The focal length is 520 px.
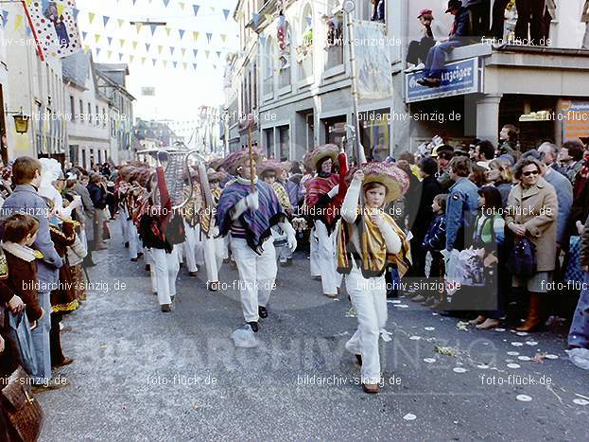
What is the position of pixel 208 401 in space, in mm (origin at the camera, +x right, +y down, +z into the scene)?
(-668, 1402, 4049)

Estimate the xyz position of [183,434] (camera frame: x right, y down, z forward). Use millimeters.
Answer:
(-755, 1458, 3557)

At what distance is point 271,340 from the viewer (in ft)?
17.9

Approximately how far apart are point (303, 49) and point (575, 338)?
1651cm

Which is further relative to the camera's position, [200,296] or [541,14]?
[541,14]

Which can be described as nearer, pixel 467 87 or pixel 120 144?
pixel 467 87

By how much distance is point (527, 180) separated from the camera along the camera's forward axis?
5.40m

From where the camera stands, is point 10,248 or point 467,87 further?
point 467,87

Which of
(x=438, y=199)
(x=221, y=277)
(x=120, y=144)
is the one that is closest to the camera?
(x=438, y=199)

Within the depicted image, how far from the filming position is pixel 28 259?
3.88 metres

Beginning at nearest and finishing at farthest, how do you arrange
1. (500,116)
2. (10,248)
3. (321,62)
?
(10,248) → (500,116) → (321,62)

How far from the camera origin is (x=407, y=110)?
12833 mm

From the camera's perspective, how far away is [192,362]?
191 inches

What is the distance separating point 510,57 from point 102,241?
386 inches

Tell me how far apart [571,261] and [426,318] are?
1.65 meters

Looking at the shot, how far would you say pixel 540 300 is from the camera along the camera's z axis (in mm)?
5611

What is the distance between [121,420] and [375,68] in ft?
33.7

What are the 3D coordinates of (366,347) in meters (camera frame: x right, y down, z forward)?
(0.58, 1.03, 4.24)

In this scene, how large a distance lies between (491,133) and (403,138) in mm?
2528

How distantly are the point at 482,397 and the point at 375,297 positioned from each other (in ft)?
3.64

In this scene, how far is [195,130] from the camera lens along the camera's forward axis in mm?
40573

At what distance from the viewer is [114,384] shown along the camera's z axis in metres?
4.40

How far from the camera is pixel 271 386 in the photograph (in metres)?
4.31
